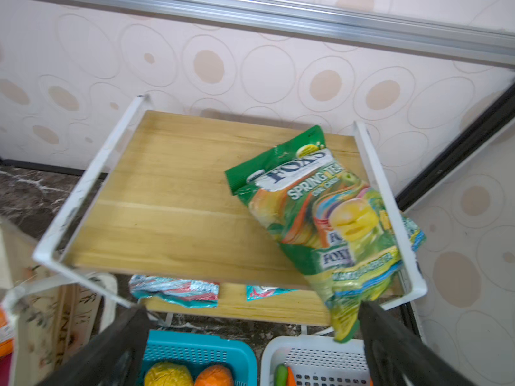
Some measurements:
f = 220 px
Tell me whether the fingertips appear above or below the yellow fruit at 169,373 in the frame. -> Above
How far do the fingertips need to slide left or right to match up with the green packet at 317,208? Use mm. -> Right by 55 mm
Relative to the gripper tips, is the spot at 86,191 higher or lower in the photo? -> Higher
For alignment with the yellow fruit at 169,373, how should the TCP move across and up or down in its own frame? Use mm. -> Left by 137 mm / down by 321 mm
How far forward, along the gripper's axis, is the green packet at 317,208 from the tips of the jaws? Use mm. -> 93 mm
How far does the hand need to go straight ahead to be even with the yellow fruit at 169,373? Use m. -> 0.129 m
